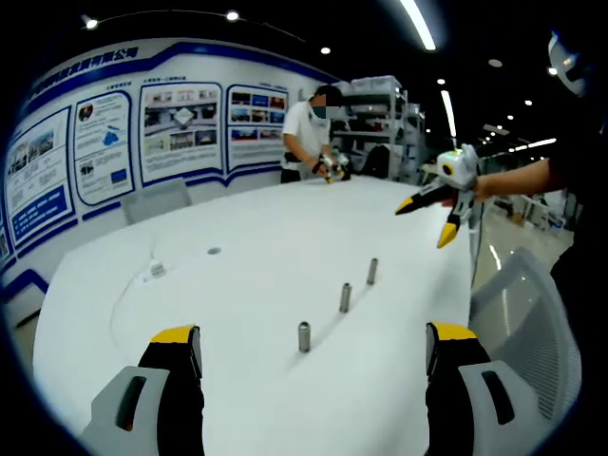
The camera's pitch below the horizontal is 23 deg.
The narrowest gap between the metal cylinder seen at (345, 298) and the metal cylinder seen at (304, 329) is 9.0 centimetres.
